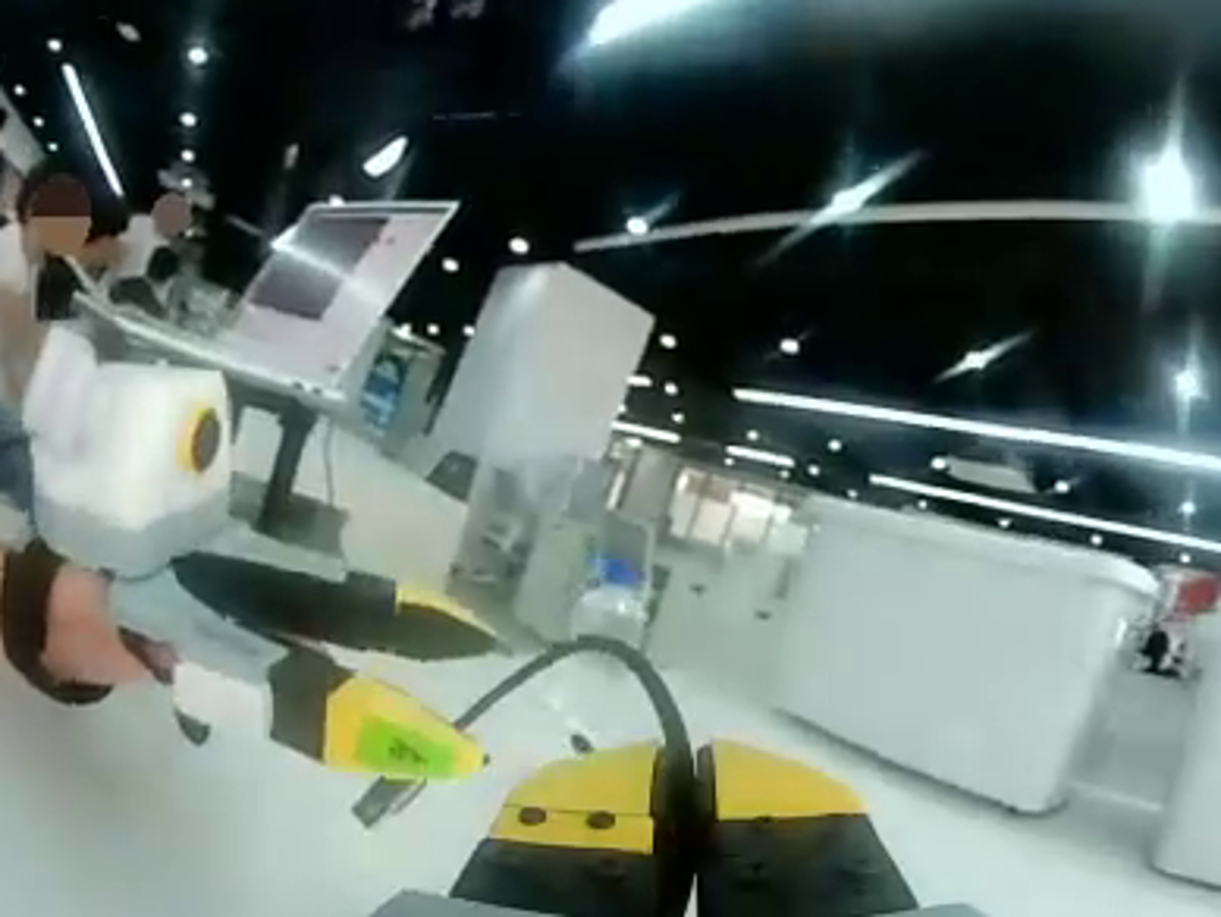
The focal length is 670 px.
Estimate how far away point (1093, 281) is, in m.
3.205
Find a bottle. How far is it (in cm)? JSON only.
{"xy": [610, 610], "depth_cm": 51.8}
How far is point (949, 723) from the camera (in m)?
0.619
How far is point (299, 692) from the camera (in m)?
0.157
